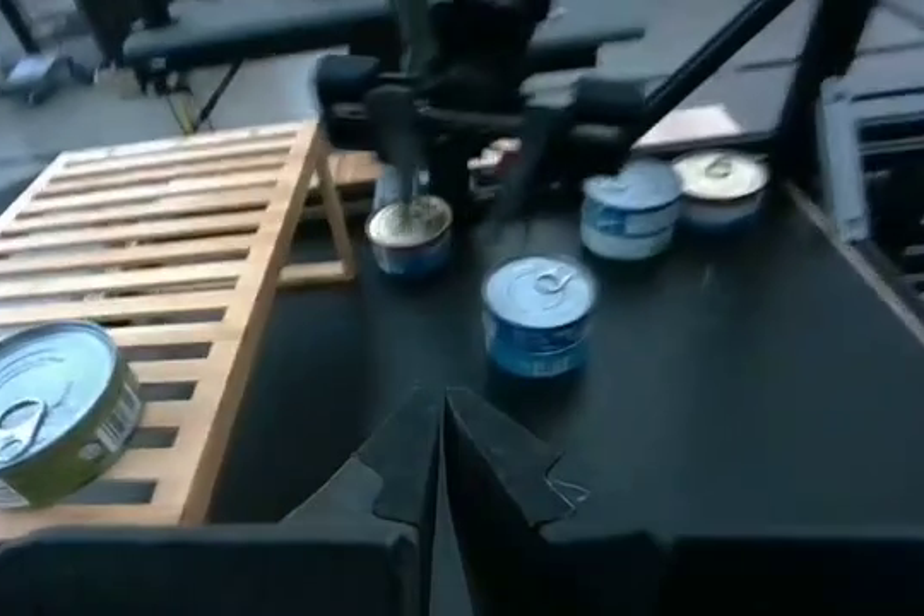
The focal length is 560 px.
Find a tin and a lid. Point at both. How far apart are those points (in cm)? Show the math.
Tin: at (630, 204), depth ≈ 49.2 cm
Lid: at (539, 290), depth ≈ 43.6 cm
Difference in the image plane ≈ 12.4 cm
Depth difference = 49.2 - 43.6 = 5.6 cm
Distance = sqrt(difference in the image plane^2 + depth difference^2) = sqrt(12.4^2 + 5.6^2) = 13.6 cm
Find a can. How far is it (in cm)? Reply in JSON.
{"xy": [29, 420], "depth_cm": 23.2}
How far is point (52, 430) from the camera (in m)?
0.225
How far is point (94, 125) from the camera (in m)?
3.262
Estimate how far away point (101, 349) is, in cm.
25.6
